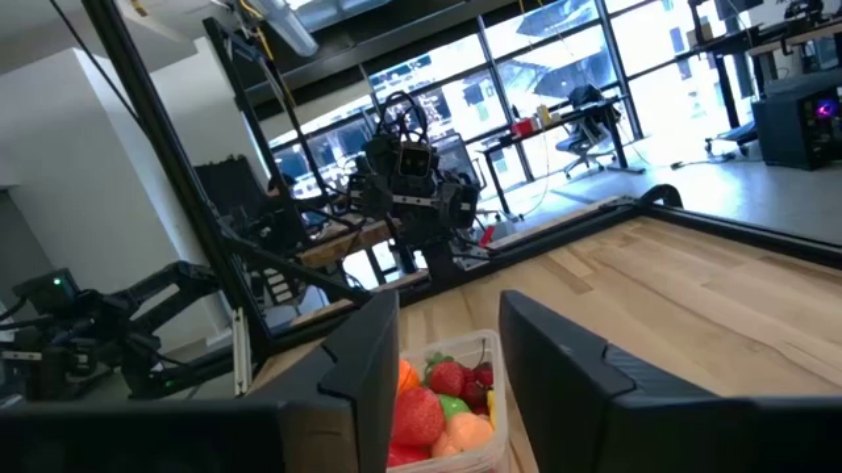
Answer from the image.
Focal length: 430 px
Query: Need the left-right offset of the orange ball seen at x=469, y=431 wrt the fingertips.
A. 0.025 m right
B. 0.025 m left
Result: A
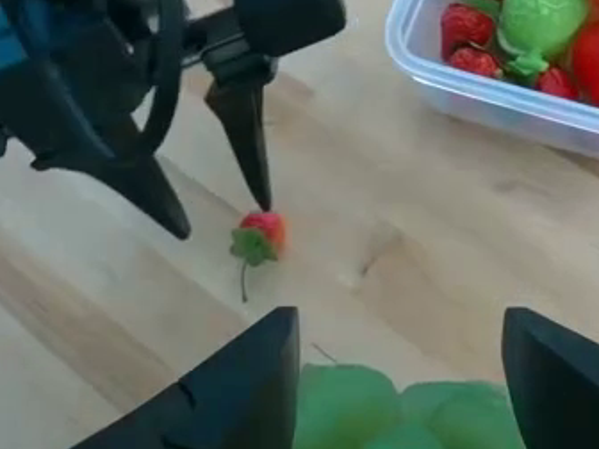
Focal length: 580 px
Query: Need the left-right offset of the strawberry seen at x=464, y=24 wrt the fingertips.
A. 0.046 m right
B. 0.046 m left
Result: A
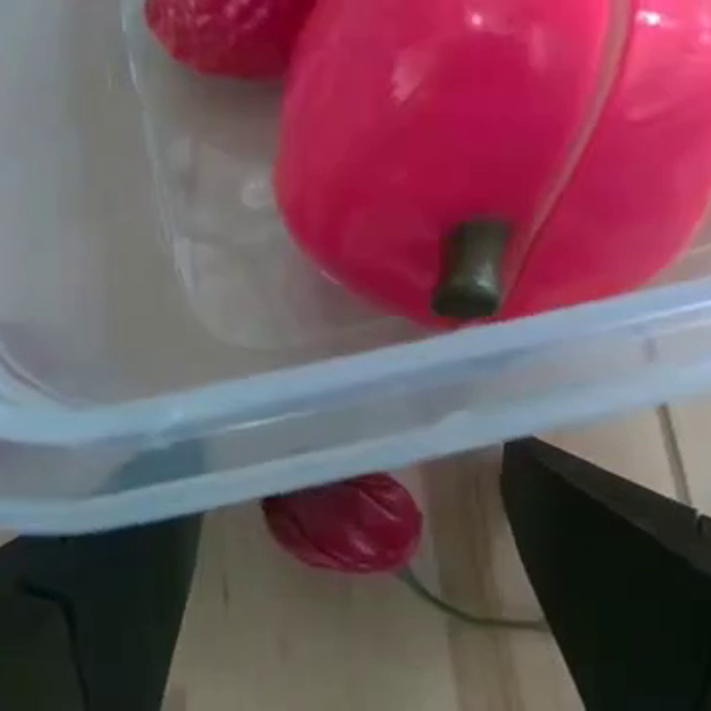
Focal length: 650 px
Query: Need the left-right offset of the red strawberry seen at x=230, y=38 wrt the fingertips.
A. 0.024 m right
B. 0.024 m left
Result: B
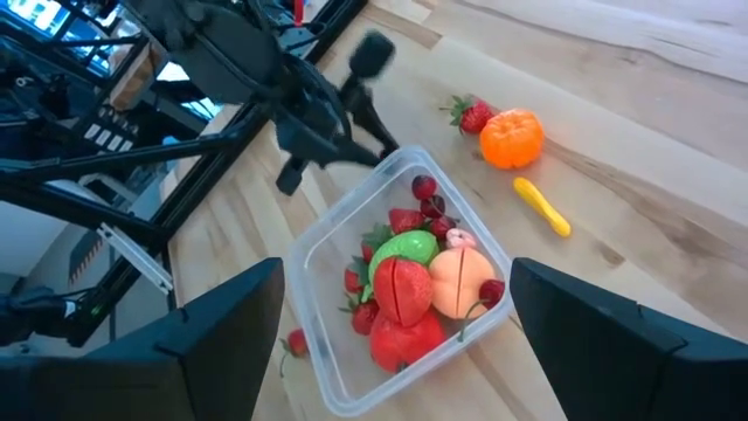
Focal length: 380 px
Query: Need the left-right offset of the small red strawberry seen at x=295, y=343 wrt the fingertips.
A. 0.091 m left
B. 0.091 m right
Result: A
